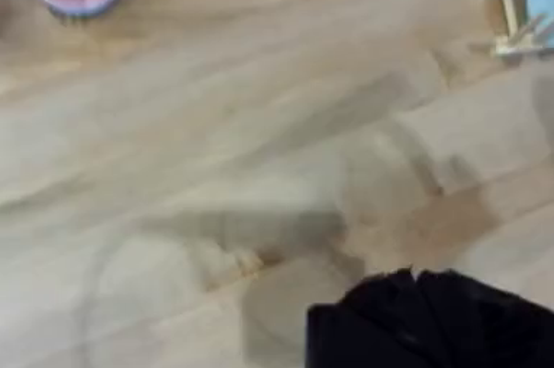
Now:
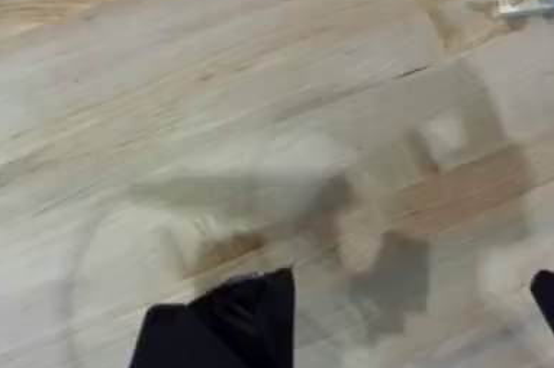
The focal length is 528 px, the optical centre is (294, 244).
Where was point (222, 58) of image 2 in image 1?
[245, 93]
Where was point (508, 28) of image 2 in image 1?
[504, 66]
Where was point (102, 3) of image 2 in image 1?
[138, 45]
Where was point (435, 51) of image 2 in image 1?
[438, 87]
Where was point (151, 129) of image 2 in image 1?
[180, 156]
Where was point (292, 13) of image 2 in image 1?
[308, 54]
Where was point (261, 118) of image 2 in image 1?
[280, 146]
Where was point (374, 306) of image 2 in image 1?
hidden
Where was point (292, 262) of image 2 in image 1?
[307, 278]
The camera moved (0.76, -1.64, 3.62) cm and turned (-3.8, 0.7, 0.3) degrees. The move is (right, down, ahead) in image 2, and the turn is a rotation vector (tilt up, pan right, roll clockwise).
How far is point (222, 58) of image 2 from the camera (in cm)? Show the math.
Match in image 1: (245, 93)
Lens distortion: small
With the camera's turn undone = (245, 93) rotated by (3.8, -0.7, -0.3) degrees = (236, 54)
Parallax in x = 236 - 222 = 14 px
Pixels from centre = 236 - 294 = -58 px
Depth = (focal length · move right - pixels from centre · move ahead) / parallax = (528 · 0.76 - (-58) · 3.62) / 14 = (401.28 - (-209.96)) / 14 = 611.24 / 14 = 43.7 cm
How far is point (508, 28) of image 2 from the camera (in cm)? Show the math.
Match in image 1: (504, 66)
Lens distortion: small
With the camera's turn undone = (504, 66) rotated by (3.8, -0.7, -0.3) degrees = (501, 26)
Parallax in x = 501 - 508 = -7 px, too small to triangulate
Depth ≈ 46.5 cm
